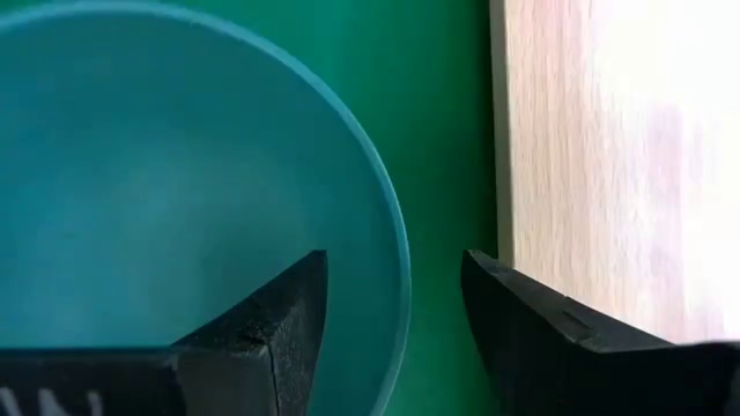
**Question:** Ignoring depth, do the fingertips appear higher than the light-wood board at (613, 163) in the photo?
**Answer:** No.

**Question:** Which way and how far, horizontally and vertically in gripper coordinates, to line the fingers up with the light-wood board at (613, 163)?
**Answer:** Right 7.6 cm, up 2.5 cm.

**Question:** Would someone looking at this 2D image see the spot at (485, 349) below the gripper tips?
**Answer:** Yes.

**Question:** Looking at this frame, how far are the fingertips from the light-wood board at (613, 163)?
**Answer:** Approximately 8.6 cm.

